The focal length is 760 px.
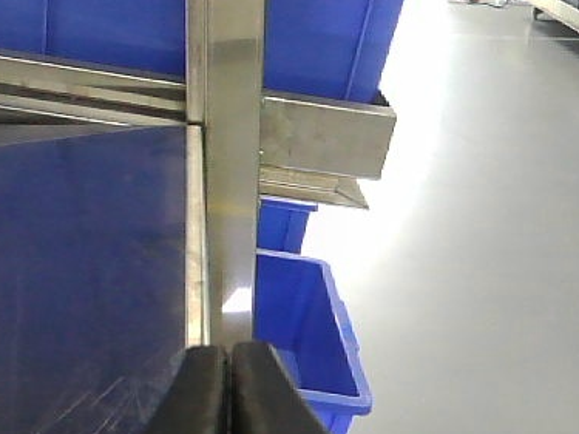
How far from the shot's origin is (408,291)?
190.8 cm

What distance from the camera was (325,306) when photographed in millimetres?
1215

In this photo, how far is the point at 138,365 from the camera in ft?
1.185

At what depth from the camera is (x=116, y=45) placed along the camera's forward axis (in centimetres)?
70.9

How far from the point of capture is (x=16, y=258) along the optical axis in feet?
1.437

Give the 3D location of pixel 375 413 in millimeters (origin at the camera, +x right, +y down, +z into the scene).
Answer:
(166, 381, 1513)

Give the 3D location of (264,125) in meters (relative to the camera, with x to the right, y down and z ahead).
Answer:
(-0.023, -0.086, 0.718)

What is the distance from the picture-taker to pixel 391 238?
2.129m

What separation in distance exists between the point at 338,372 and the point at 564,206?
1498 mm

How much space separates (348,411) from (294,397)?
92.9 centimetres

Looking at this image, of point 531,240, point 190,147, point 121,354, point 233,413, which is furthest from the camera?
point 531,240

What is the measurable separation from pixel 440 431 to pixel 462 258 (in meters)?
0.671

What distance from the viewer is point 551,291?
6.396ft

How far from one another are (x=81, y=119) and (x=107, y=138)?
67mm

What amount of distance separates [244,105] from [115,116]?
120 millimetres

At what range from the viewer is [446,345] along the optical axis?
172.3cm

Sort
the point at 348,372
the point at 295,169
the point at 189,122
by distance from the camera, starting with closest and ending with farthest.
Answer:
the point at 189,122 < the point at 295,169 < the point at 348,372

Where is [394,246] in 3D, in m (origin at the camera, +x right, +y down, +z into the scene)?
(0.281, 0.079, 2.095)

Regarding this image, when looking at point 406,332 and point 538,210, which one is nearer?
point 406,332

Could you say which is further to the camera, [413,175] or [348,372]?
[413,175]

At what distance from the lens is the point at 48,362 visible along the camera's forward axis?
357mm

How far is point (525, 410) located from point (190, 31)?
120.1 cm

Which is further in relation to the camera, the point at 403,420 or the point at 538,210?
the point at 538,210
